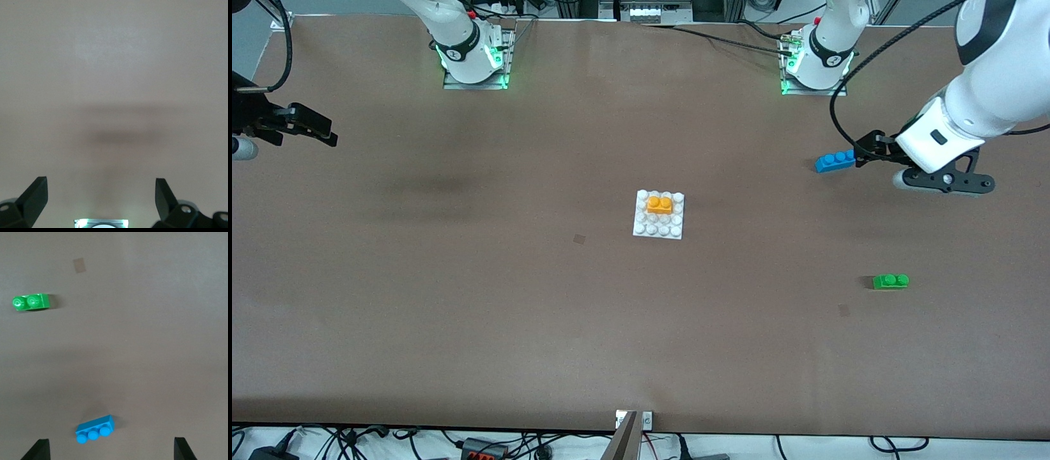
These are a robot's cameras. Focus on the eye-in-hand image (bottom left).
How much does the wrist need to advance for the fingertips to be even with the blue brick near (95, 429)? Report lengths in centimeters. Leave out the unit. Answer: 35.7
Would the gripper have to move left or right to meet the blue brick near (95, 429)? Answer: left
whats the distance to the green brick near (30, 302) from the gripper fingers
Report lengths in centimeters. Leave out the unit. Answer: 38.7
